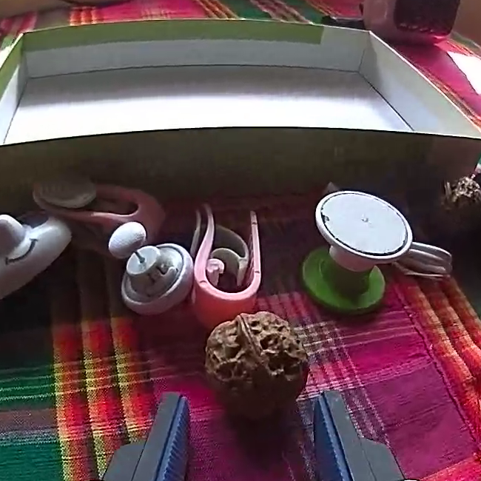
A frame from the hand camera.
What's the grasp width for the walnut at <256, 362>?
The span of the walnut at <256, 362> from edge to edge is 2.7cm.
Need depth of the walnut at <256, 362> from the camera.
The distance from the camera to the walnut at <256, 362> is 11.9cm.
